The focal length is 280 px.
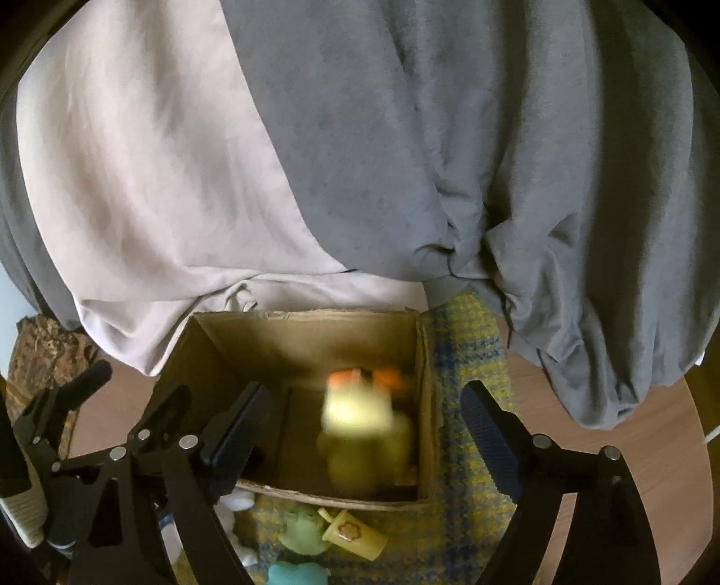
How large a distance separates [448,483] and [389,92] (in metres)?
0.376

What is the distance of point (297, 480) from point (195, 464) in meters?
0.242

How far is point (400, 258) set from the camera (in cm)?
33.9

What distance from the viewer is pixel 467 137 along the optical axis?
24.2 cm

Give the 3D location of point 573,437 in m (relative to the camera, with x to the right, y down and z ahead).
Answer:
(0.272, 0.166, 0.254)

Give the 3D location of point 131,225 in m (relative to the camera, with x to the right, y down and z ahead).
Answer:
(-0.318, -0.114, 0.268)

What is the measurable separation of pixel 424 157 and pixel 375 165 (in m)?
0.047

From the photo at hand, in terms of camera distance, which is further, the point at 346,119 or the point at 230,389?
the point at 230,389

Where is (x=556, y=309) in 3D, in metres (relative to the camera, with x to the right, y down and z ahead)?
(0.250, 0.001, 0.298)

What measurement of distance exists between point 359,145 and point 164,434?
0.262 meters

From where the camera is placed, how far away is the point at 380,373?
0.927ft

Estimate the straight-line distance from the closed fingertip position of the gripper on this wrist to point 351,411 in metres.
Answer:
0.131

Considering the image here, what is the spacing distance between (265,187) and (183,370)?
0.793 feet

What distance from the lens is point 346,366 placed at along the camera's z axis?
0.287 meters

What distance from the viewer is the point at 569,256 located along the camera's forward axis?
29.9 cm

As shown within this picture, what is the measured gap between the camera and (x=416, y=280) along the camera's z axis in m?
0.399

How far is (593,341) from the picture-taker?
0.277m

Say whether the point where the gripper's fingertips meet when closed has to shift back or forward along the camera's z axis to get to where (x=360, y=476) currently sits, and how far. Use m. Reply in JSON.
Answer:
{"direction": "forward", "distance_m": 0.089}

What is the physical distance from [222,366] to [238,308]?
0.525 ft

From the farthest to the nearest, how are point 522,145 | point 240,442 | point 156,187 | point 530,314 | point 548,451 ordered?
point 530,314
point 156,187
point 522,145
point 240,442
point 548,451

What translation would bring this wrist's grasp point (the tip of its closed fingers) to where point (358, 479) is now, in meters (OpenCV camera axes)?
(-0.006, 0.117, 0.088)

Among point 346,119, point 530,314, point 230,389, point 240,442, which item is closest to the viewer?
point 240,442

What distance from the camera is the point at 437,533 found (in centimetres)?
20.7

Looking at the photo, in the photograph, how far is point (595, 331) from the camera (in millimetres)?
279

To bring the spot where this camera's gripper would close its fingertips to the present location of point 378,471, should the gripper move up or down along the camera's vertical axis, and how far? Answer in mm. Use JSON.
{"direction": "down", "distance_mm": 113}

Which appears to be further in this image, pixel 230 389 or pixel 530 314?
pixel 530 314

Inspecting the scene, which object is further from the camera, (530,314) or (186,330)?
(530,314)
